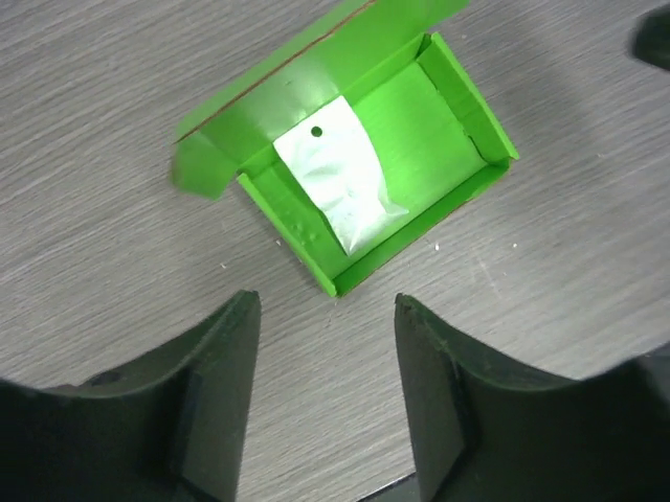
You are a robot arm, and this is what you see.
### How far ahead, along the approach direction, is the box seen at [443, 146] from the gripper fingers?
12.0 cm along the approach axis.

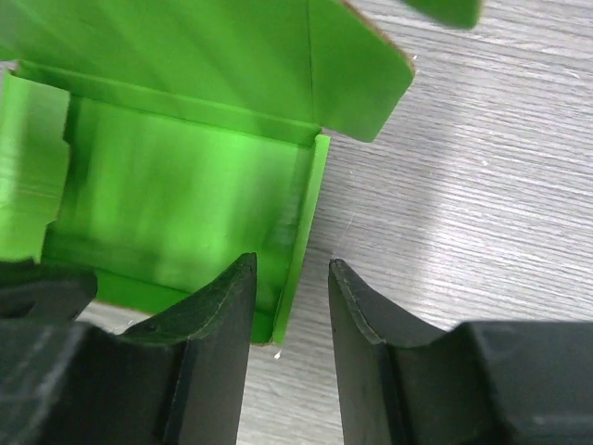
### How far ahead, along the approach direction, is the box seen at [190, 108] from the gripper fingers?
4.2 cm along the approach axis.

